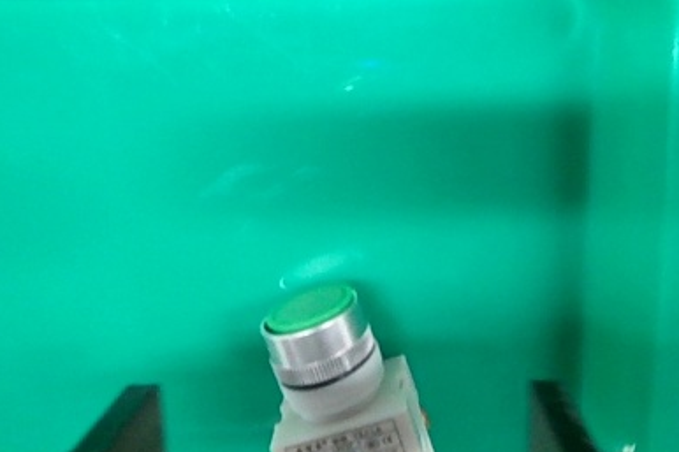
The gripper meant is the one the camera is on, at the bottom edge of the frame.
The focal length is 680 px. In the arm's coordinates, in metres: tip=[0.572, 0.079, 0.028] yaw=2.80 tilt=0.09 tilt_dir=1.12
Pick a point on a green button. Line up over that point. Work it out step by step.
Green button: pixel (336, 417)
Going straight down, the gripper lands at: (349, 416)
Error right in the picture ≈ -0.004 m
Error up in the picture ≈ -0.001 m
Picture right, in the arm's axes = (cos(yaw), sin(yaw)) = (cos(2.80), sin(2.80)) = (-0.942, 0.335)
Picture up, in the arm's axes = (-sin(yaw), cos(yaw)) = (-0.335, -0.942)
Move = error right × picture right + error up × picture up = -0.004 × (-0.942, 0.335) + (-0.001) × (-0.335, -0.942) = (0.004, 0.000) m
Target = tip + move = (0.572, 0.079) + (0.004, 0.000) = (0.576, 0.079) m
Distance to move = √(0.004² + 0.000²) = 0.004 m
Lined up before the move (within 0.02 m)? 0.004 < 0.02, so yes
